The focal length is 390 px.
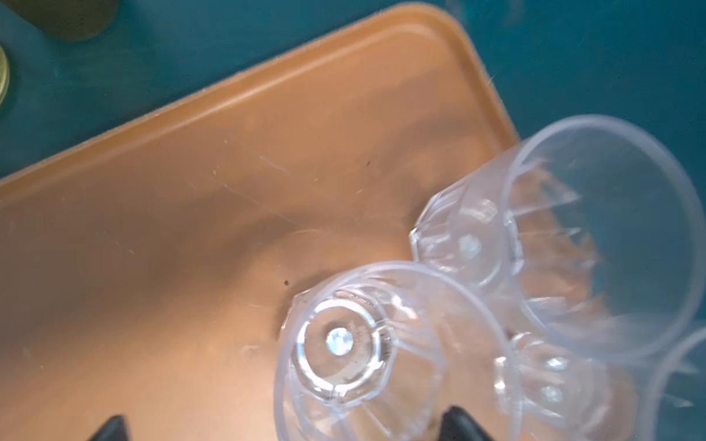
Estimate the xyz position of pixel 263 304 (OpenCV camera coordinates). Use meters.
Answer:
(-0.051, 0.044, 0.211)

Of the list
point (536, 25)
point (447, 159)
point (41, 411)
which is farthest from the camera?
point (536, 25)

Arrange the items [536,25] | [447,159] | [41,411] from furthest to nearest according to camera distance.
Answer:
[536,25], [447,159], [41,411]

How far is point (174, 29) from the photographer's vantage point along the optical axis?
0.21 meters

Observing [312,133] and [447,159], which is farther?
[447,159]

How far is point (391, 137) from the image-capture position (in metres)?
0.24

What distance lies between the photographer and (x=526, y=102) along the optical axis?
0.888 ft

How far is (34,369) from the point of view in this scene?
175 millimetres

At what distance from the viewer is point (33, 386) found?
0.571 feet

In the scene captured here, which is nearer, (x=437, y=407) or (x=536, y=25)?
(x=437, y=407)

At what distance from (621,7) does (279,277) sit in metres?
0.29

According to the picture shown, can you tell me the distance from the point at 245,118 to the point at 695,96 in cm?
30.2

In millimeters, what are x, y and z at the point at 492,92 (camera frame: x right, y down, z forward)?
(82, -73, 255)

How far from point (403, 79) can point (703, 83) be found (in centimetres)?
21.1

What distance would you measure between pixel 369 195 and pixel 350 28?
0.10 meters

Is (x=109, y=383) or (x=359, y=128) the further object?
(x=359, y=128)

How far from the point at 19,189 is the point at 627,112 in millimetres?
374

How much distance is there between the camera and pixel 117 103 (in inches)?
7.83

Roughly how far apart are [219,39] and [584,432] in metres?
0.26

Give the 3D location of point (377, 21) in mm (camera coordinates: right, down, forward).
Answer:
(13, -115, 242)

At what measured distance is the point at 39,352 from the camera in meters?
0.18

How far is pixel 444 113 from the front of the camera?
25.2 centimetres

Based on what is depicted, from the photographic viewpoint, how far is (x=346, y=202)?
0.23 meters
